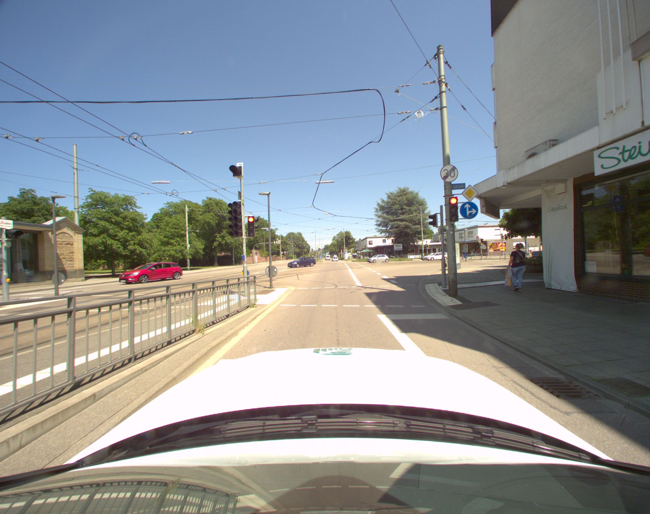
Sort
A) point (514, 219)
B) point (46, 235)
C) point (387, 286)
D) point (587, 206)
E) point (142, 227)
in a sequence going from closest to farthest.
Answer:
point (587, 206), point (387, 286), point (514, 219), point (46, 235), point (142, 227)

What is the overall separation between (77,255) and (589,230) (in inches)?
1288

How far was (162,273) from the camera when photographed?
18.7 metres

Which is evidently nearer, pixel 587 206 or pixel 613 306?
pixel 613 306

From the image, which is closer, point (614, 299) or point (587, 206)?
point (614, 299)

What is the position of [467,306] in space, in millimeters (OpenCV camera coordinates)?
(3847, 1398, 6778)

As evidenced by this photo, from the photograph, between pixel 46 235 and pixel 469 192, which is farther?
pixel 46 235

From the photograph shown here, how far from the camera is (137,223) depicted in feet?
90.8

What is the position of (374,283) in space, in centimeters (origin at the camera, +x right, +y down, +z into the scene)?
(240, 145, 1301)

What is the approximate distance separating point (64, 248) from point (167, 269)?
31.3ft

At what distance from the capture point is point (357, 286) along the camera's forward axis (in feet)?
38.4

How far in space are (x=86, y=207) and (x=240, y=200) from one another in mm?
28381

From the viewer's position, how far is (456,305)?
22.9 feet

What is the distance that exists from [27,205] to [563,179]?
142ft

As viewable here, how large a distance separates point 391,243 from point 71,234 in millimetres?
69645

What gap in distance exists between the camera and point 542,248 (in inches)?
314

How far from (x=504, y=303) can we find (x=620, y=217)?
14.5 ft

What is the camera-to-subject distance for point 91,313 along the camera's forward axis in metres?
2.62

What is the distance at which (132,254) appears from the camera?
2694cm

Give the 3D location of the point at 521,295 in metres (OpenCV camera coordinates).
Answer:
(5.76, 1.18, 7.28)

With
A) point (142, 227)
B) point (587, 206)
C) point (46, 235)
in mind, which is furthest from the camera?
point (142, 227)

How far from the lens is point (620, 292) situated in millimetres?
6029

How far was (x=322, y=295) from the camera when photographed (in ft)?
31.0
